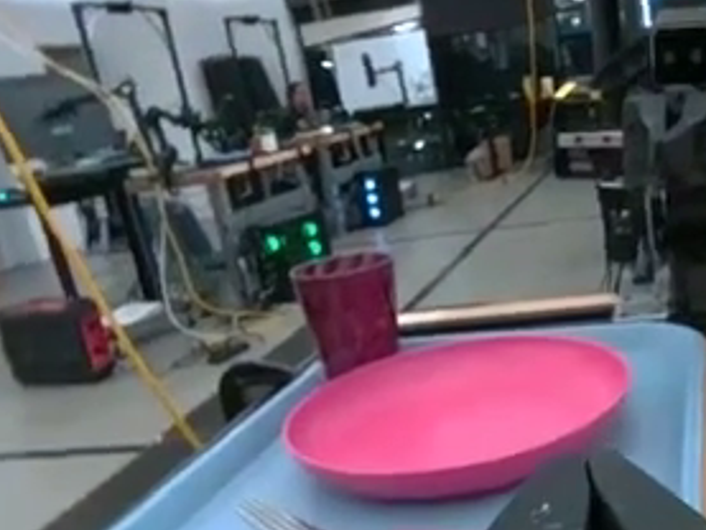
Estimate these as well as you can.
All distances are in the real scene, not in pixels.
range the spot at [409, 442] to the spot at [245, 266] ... 4.8 m.
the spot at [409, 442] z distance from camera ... 0.6 m.
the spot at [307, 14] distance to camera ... 6.3 m.
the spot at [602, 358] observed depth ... 0.6 m.
